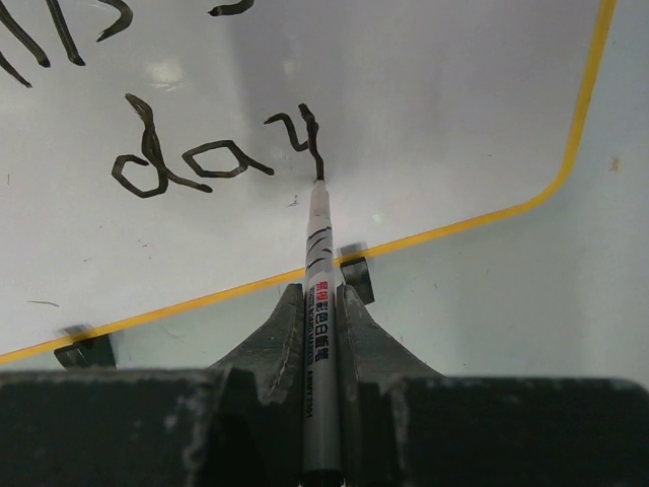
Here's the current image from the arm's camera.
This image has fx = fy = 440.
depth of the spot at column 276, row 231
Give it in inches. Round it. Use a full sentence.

The camera sees the spot at column 276, row 231 at a depth of 8 in.

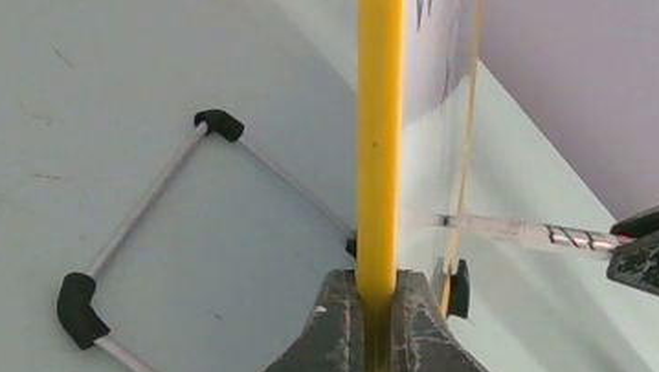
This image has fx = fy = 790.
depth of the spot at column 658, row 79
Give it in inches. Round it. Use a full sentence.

The camera sees the spot at column 658, row 79 at a depth of 29 in.

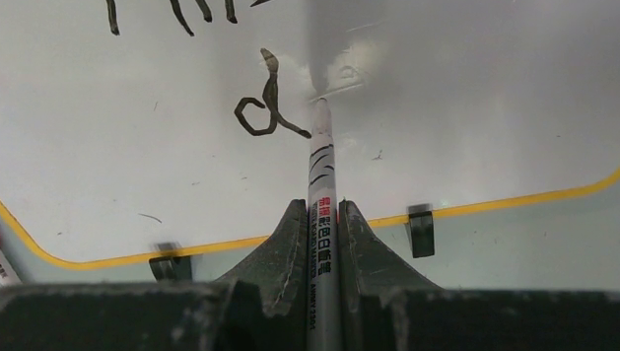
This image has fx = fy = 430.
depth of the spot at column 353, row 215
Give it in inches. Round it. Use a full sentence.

The camera sees the spot at column 353, row 215 at a depth of 5 in.

